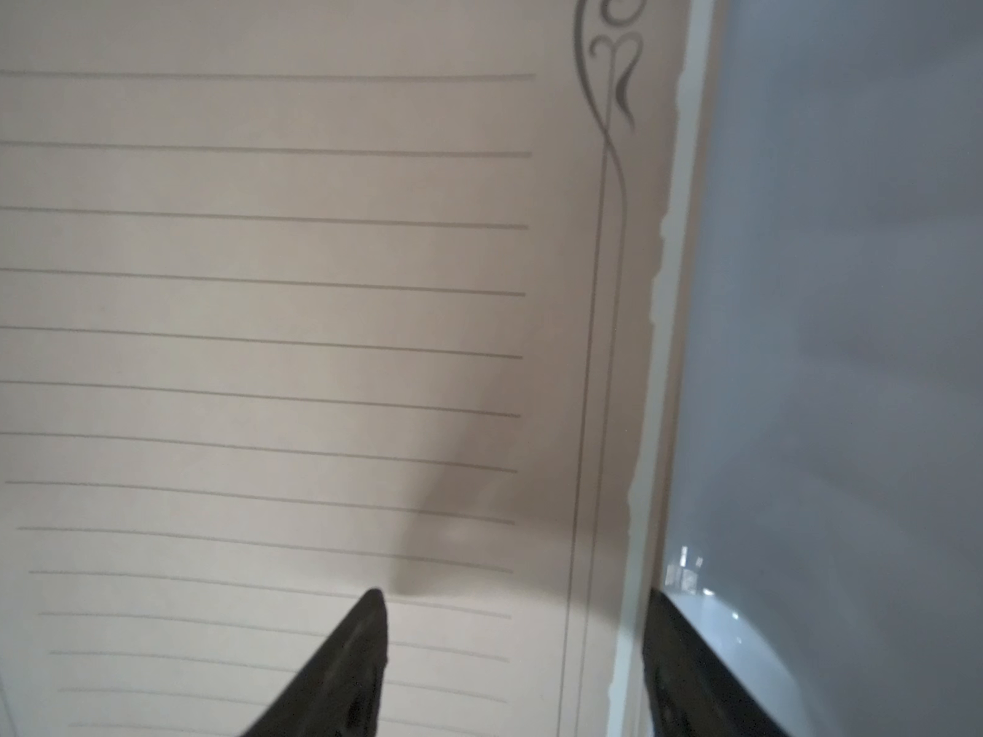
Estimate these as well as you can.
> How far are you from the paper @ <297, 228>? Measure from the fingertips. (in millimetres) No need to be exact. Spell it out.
eighty-nine millimetres
